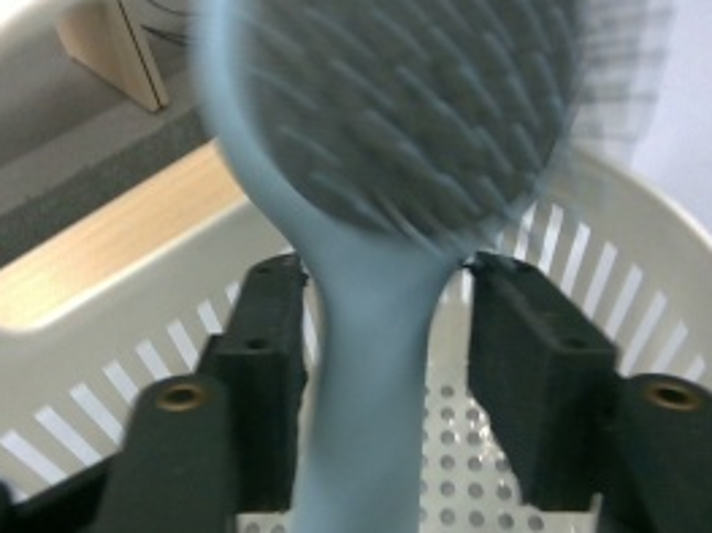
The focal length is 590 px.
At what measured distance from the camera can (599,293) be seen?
0.458 ft

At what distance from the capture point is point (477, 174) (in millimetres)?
85

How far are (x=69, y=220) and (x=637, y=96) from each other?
4.529 feet

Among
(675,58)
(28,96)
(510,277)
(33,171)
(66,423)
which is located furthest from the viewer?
(28,96)

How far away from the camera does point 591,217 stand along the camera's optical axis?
135 millimetres

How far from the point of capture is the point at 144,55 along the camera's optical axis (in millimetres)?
1554

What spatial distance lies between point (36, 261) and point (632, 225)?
0.30 metres

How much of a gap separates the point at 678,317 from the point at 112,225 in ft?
0.96

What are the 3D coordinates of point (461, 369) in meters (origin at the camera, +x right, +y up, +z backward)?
(0.038, -0.037, -0.214)

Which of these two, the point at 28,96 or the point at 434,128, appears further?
the point at 28,96

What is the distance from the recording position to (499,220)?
0.09 m

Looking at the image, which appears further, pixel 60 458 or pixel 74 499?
pixel 60 458

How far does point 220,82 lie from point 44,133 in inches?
73.16

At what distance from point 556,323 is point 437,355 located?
0.14m

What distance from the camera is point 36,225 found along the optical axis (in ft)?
4.60

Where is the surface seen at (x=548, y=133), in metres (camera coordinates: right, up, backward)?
(0.028, 0.019, -0.085)

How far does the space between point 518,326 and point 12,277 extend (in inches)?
12.10

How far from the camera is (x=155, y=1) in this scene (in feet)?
6.71

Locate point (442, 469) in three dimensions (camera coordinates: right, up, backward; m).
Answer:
(0.028, -0.065, -0.191)

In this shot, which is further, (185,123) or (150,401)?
(185,123)

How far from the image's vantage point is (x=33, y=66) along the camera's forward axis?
6.483 feet

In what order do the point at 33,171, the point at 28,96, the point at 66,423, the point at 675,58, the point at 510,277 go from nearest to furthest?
the point at 510,277
the point at 66,423
the point at 675,58
the point at 33,171
the point at 28,96

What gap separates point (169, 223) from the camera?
0.33 metres
